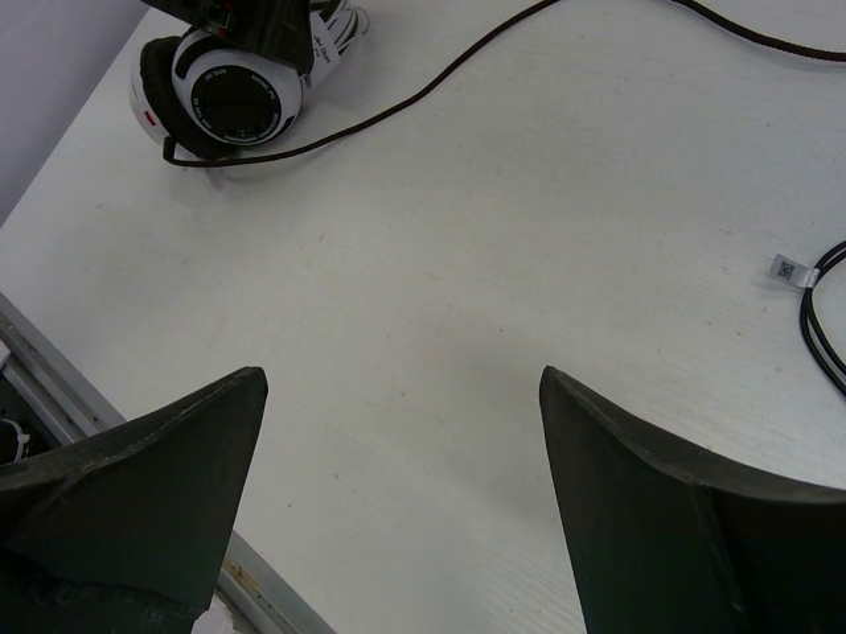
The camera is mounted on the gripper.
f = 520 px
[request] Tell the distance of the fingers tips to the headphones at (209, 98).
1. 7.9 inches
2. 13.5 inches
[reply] 2.
